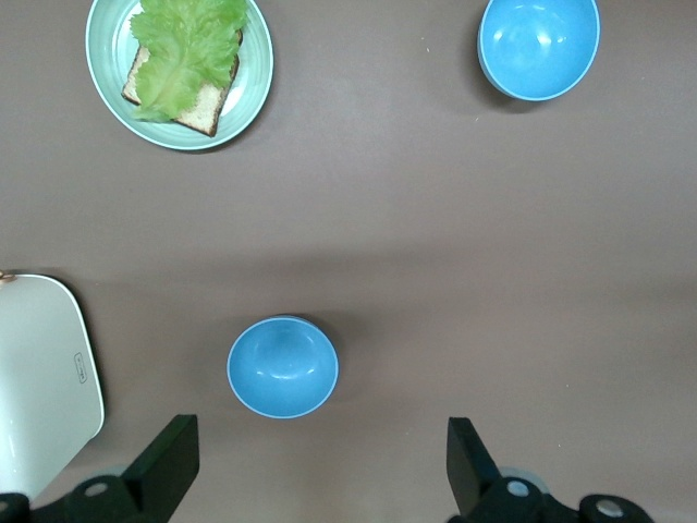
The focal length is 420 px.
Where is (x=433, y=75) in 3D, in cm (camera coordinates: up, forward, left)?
(22.7, 50.0, -9.8)

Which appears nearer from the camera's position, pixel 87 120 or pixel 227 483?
pixel 87 120

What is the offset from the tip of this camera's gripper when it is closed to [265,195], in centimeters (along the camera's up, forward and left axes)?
(14.9, 35.5, 9.6)

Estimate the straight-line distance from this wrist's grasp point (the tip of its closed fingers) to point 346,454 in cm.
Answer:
49.1

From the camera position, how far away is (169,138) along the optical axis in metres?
0.48

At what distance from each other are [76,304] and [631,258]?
2.387 ft

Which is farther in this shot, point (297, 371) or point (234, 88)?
point (297, 371)

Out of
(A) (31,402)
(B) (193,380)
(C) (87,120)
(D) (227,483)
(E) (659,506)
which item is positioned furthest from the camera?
(E) (659,506)

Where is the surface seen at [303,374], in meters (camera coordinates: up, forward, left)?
(-0.144, 0.561, 0.065)

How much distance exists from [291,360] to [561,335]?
37.4 cm

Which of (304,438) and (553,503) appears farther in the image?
(304,438)

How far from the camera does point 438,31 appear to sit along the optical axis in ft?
1.60

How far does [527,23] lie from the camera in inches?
19.08

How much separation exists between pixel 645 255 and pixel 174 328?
63.6cm

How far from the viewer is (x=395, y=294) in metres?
0.56

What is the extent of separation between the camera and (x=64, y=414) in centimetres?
47.9

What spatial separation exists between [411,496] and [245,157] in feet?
1.76

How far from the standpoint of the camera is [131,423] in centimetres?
57.7

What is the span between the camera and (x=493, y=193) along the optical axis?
53.6 centimetres

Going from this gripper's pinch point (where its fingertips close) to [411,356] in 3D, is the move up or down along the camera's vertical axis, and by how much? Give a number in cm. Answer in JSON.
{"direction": "down", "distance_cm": 6.2}

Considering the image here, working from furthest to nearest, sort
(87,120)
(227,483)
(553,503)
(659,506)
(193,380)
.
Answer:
(659,506) > (227,483) > (193,380) > (87,120) > (553,503)

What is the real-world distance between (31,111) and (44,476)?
40.4cm

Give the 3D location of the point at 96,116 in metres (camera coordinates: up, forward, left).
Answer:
(0.175, 0.487, 0.298)

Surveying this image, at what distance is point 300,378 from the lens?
1.842ft

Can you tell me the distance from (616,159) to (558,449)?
42.2 centimetres

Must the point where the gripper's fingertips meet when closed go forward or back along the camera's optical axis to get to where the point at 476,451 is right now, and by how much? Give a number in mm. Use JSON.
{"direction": "back", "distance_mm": 41}

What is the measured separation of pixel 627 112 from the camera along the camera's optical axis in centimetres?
52.3
